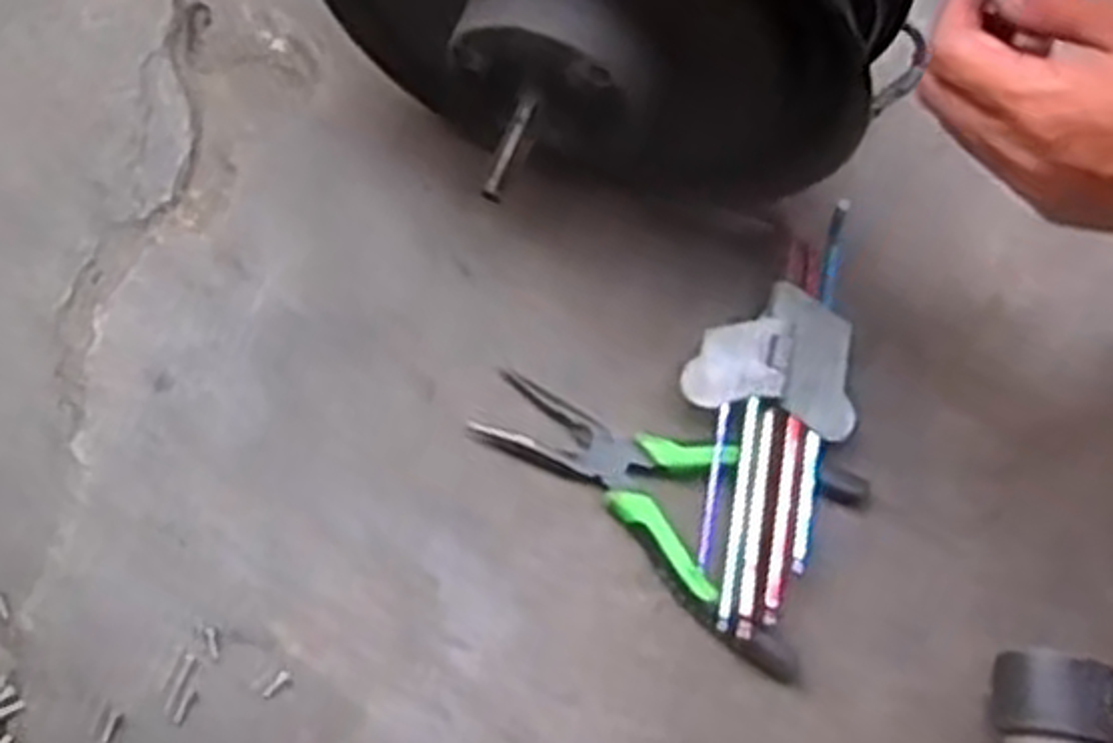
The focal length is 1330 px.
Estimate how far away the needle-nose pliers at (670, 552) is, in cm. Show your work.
Edge pixels: (481, 423), (796, 682)
Physical size across the view ≈ 20.2 cm
Apparent size = √((796 − 481)² + (682 − 423)²) = 408 px
Depth = focal length × physical size / apparent size = 1330 × 20.2 / 408 = 65.8 cm
